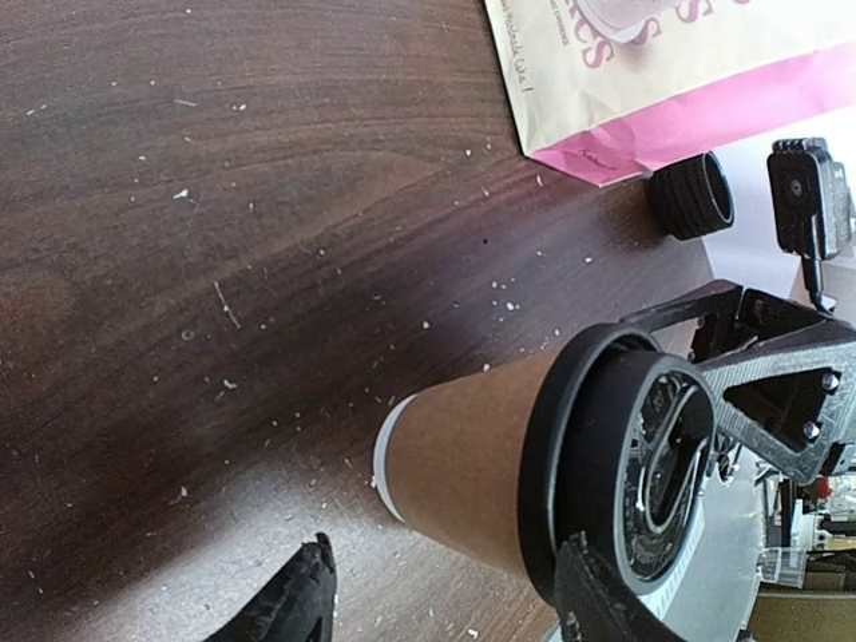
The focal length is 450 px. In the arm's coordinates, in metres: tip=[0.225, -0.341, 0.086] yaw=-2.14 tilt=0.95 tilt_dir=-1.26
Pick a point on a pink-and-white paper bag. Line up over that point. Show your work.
Pink-and-white paper bag: pixel (717, 72)
Going straight down, the gripper lands at: (306, 517)
Offset right in the image ≈ 0.136 m
Offset up in the image ≈ 0.206 m
Image right, in the arm's axes = (cos(yaw), sin(yaw)) = (cos(-2.14), sin(-2.14)) = (-0.539, -0.842)
Image up, in the arm's axes = (-sin(yaw), cos(yaw)) = (0.842, -0.539)
Move = offset right * image right + offset up * image up = 0.136 * (-0.539, -0.842) + 0.206 * (0.842, -0.539) = (0.100, -0.226) m
Target = tip + move = (0.225, -0.341) + (0.100, -0.226) = (0.325, -0.567) m
Length of the move = sqrt(0.100^2 + (-0.226)^2) = 0.247 m
Lined up before moving (within 0.02 m)? 0.247 >= 0.02, so no
